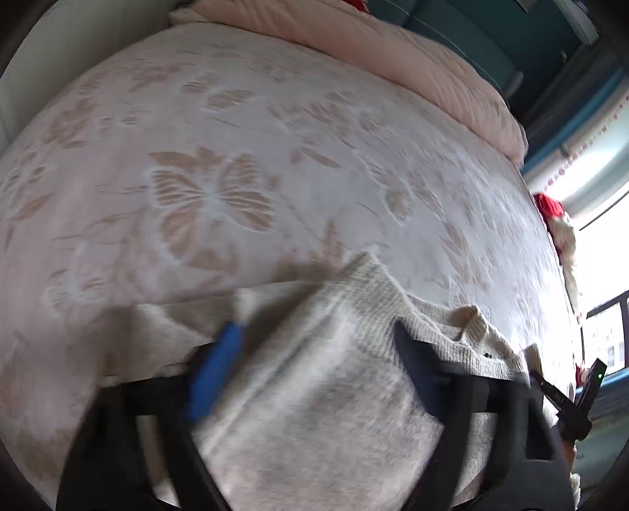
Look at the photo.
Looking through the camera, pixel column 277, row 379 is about 14.8cm away.
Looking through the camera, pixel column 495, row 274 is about 34.5cm away.
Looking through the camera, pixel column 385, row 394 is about 16.6cm away.
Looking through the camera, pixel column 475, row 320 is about 24.4cm away.
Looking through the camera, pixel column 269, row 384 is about 14.6cm away.
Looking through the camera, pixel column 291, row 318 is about 16.4cm away.
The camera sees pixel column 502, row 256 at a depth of 39.1cm.
